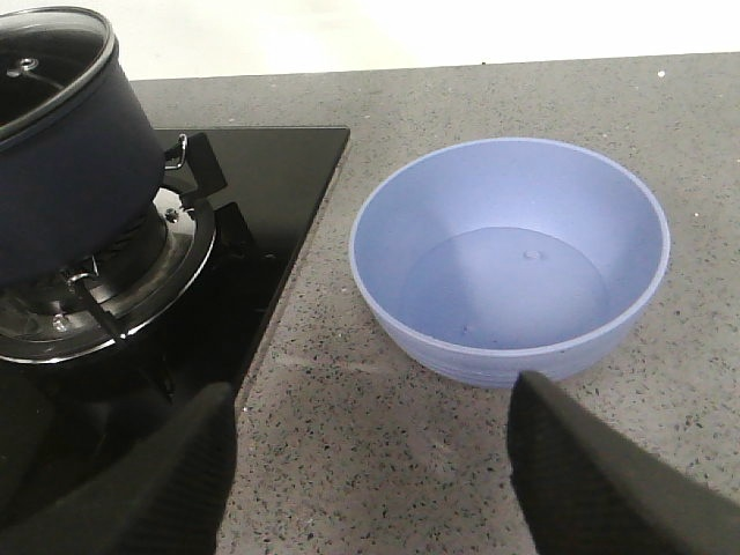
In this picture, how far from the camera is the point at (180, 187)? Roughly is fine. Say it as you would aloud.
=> Forty-four centimetres.
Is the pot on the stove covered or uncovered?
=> Covered with a lid
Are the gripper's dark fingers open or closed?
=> The gripper is open, with a wide gap between its fingers.
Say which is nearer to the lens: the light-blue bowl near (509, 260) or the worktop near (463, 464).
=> The worktop.
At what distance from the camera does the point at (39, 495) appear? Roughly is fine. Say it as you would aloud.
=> Twenty-nine centimetres.
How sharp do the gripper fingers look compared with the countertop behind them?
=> The gripper fingers look blurry, while the countertop is in sharper focus.
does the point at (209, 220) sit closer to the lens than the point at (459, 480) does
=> No.
